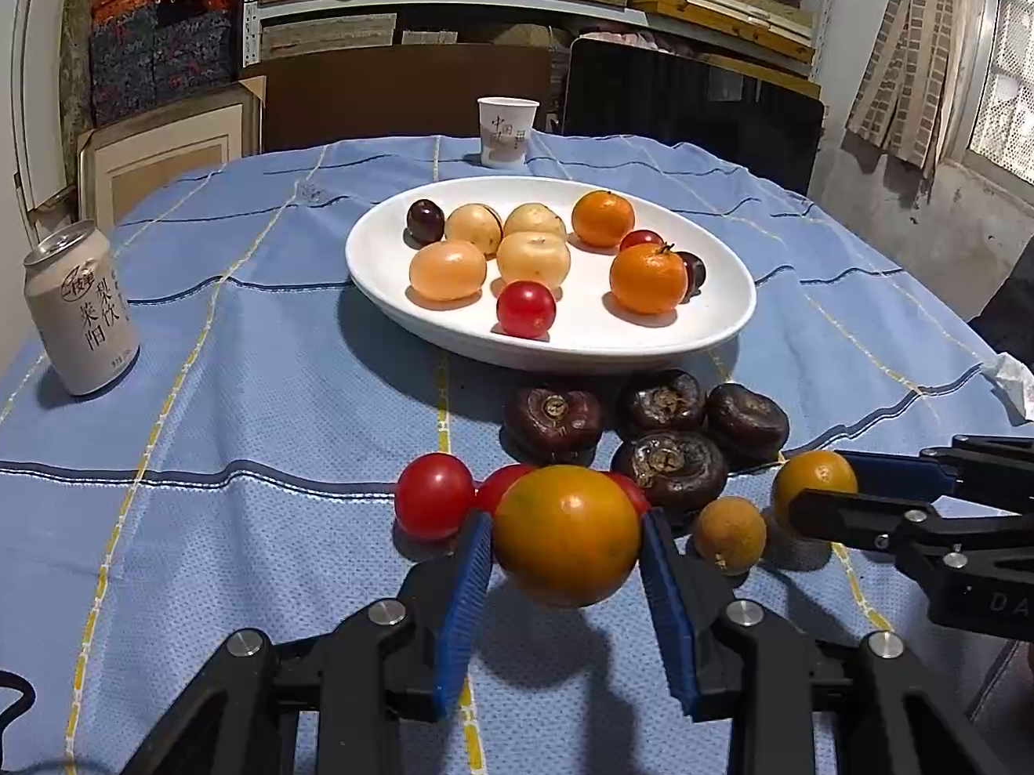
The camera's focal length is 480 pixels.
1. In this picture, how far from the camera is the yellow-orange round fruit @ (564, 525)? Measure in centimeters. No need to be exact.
The camera is 11 centimeters from the yellow-orange round fruit @ (564, 525).
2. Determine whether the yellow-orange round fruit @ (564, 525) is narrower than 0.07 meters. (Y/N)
Y
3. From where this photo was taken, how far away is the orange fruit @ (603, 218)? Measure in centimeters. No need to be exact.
It's about 33 centimeters away.
